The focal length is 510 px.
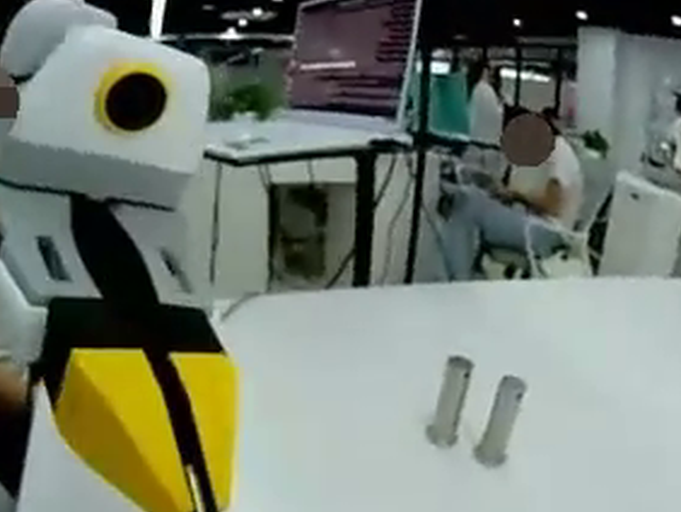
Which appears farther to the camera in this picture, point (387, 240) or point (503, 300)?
point (387, 240)

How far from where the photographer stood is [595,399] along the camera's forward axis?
0.440 meters

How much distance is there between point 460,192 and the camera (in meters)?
2.276

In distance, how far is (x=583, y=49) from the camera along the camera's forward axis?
17.002 feet

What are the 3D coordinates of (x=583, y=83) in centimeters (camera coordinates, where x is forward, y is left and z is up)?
(526.5, -288.8, 210.6)

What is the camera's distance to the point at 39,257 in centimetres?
13.2

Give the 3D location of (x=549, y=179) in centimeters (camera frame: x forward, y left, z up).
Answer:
(217.1, -94.8, 37.7)

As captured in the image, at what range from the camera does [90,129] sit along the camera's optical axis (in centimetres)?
15.7

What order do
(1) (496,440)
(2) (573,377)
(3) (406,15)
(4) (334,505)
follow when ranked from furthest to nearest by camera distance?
(3) (406,15) → (2) (573,377) → (1) (496,440) → (4) (334,505)

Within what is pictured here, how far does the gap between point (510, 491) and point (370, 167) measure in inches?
26.55

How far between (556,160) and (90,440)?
7.668 ft

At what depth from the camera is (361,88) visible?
75.5cm

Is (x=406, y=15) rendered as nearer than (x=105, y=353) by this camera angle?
No

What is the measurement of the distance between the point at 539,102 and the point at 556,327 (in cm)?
571.5

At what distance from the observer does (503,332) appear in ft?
1.820

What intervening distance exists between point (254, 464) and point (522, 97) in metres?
6.094

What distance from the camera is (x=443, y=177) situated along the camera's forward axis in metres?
2.480

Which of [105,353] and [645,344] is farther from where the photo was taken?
[645,344]

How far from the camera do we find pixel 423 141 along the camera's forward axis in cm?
191.4

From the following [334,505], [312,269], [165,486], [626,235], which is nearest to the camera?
[165,486]

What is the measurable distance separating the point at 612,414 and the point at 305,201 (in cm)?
222.3

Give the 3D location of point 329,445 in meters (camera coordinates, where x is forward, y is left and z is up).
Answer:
(0.341, 0.005, -0.131)

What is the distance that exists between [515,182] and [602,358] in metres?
1.917
